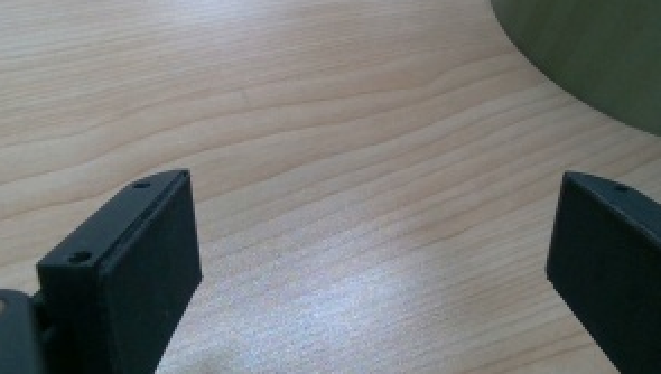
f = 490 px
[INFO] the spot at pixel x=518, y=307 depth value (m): 0.15
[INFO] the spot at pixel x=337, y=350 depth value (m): 0.14
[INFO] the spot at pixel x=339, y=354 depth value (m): 0.14
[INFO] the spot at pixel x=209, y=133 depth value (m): 0.18
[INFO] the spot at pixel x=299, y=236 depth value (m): 0.16
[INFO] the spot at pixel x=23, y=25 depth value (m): 0.20
